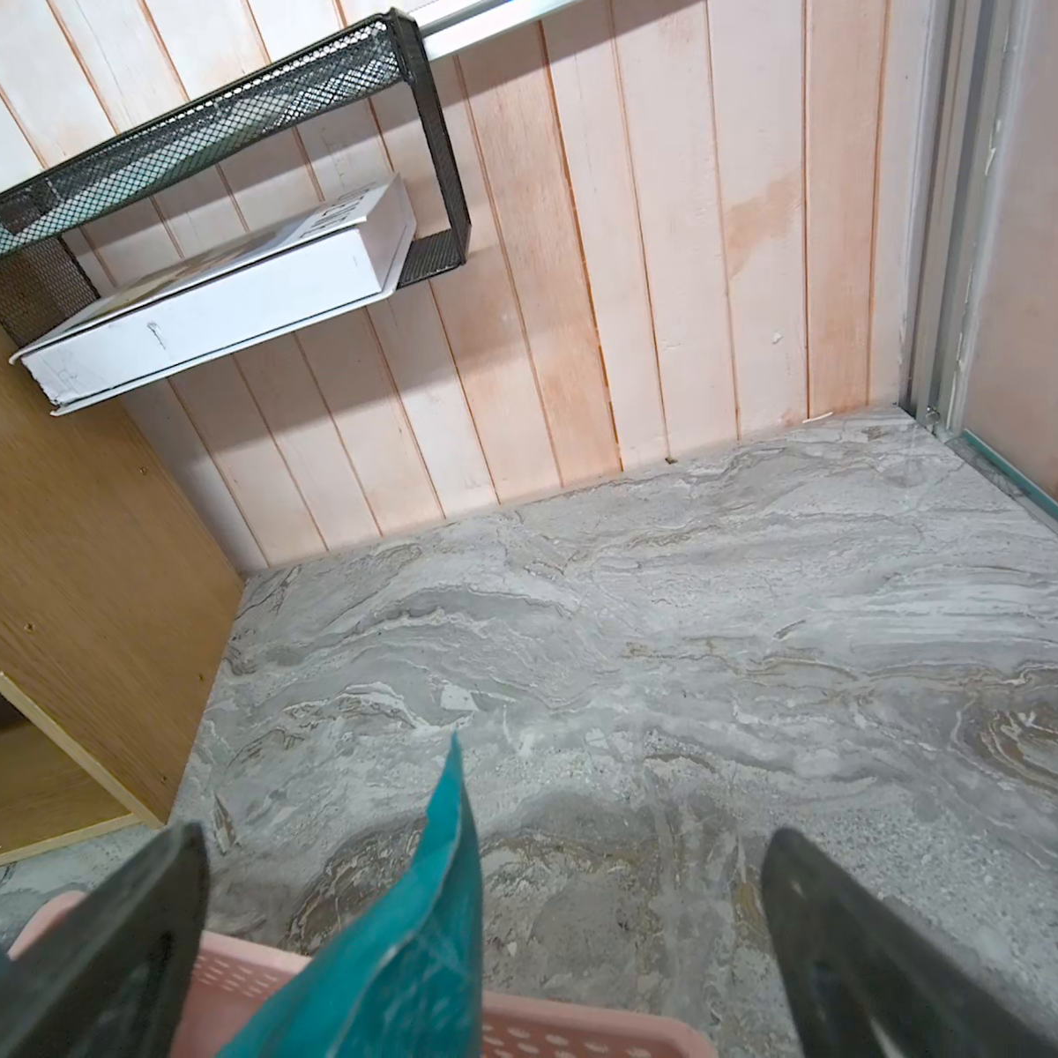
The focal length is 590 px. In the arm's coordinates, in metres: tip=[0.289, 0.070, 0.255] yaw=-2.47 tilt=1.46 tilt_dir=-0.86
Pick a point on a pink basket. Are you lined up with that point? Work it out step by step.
Pink basket: at (519, 1023)
Where the gripper would land if lowered vertically: below the picture
Error right in the picture ≈ -0.044 m
Error up in the picture ≈ 0.038 m
Picture right, in the arm's axes = (cos(yaw), sin(yaw)) = (cos(-2.47), sin(-2.47)) = (-0.783, -0.622)
Picture up, in the arm's axes = (-sin(yaw), cos(yaw)) = (0.622, -0.783)
Move = error right × picture right + error up × picture up = -0.044 × (-0.783, -0.622) + 0.038 × (0.622, -0.783) = (0.058, -0.002) m
Goal = tip + move = (0.289, 0.070) + (0.058, -0.002) = (0.347, 0.068) m
Length of the move = √(0.058² + (-0.002)²) = 0.058 m
Lined up (within 0.02 m)? 0.058 ≥ 0.02, so no
